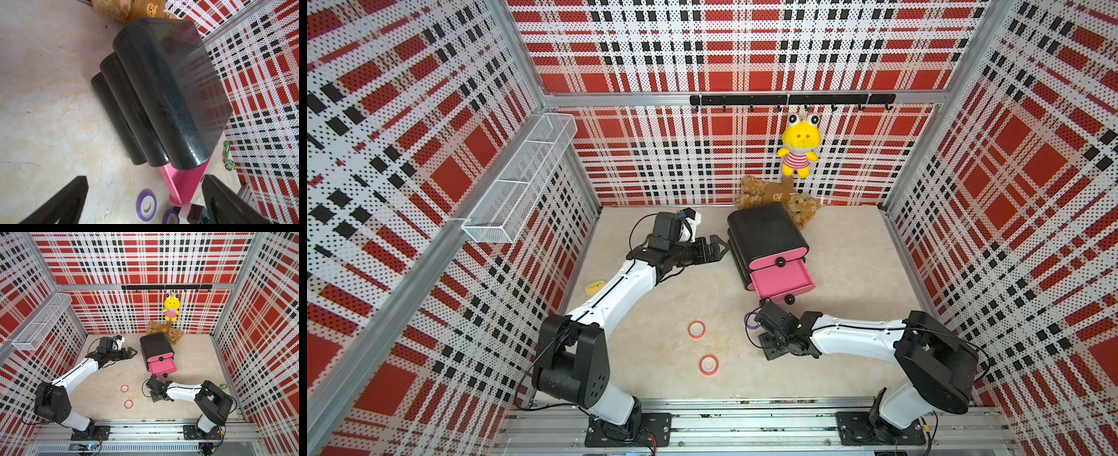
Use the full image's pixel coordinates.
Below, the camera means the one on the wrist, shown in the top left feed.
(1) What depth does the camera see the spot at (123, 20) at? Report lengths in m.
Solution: 0.343
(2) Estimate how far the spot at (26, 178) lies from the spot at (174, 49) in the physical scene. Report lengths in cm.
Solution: 28.1
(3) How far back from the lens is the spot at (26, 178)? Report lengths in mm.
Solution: 181
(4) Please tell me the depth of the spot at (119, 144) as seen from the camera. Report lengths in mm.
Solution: 288
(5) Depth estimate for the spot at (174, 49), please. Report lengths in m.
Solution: 0.175
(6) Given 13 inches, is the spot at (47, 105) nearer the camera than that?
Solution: Yes.
